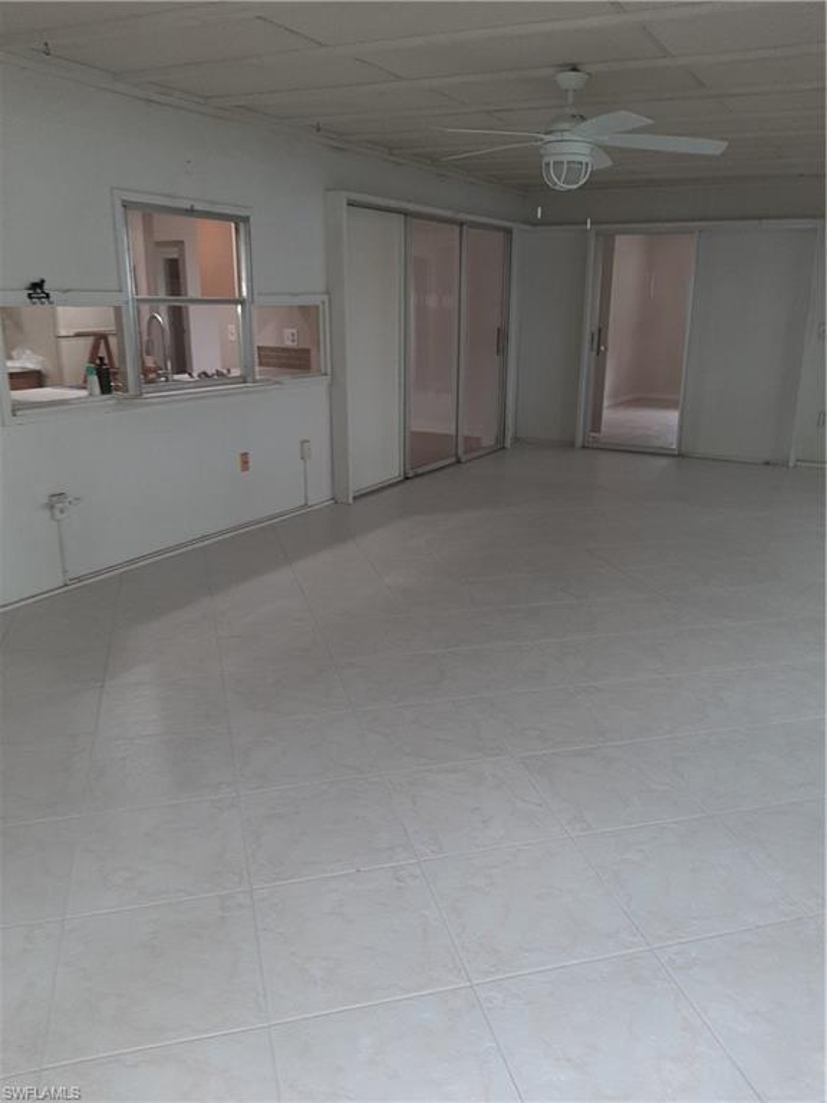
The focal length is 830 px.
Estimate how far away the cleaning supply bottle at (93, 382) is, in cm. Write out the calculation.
Edges: (89, 363), (94, 396)
Physical size ≈ 17.1 cm
Size in pixels = √((94 − 89)² + (396 − 363)²) = 33 px
Depth = focal length × physical size / size in pixels = 830 × 17.1 / 33 = 430.1 cm
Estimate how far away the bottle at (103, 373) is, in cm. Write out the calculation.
Edges: (100, 355), (106, 395)
Physical size ≈ 20.8 cm
Size in pixels = √((106 − 100)² + (395 − 355)²) = 40 px
Depth = focal length × physical size / size in pixels = 830 × 20.8 / 40 = 431.6 cm
